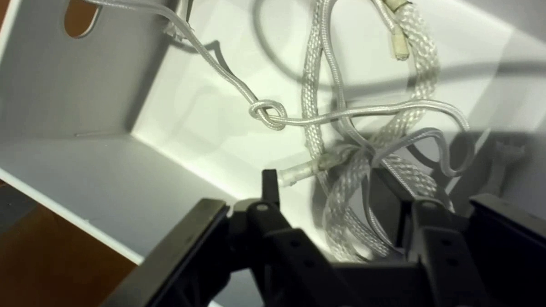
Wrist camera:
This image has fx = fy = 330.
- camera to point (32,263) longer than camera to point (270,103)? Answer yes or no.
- No
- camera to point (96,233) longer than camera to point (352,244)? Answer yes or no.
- No
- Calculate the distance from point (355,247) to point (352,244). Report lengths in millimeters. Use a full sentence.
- Point (355,247) and point (352,244) are 6 mm apart.
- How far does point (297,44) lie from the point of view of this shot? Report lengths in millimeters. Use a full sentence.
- Along the camera's viewing axis, point (297,44) is 330 mm out.
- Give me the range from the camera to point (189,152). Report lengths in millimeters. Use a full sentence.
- Point (189,152) appears at a camera distance of 365 mm.
